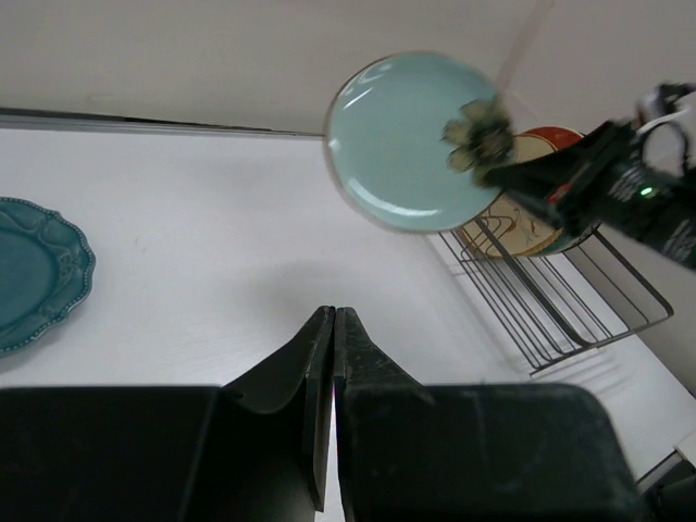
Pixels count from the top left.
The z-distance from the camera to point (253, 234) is 58 centimeters.
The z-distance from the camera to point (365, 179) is 43 centimeters.
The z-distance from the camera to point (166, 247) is 51 centimeters.
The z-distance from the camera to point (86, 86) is 59 centimeters.
